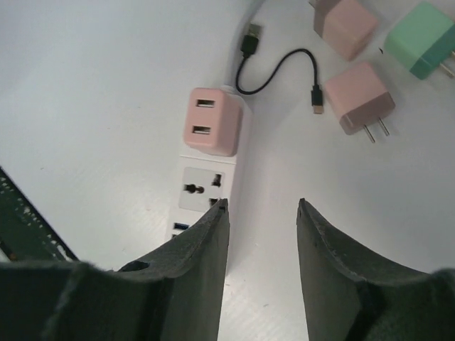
In the frame, the pink adapter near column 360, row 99 relative to the pink plug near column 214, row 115 is on the right.
The sideways direction that takes the gripper away from the white power strip is right.
In image terms, the vertical direction the white power strip must move to reach the pink plug is up.
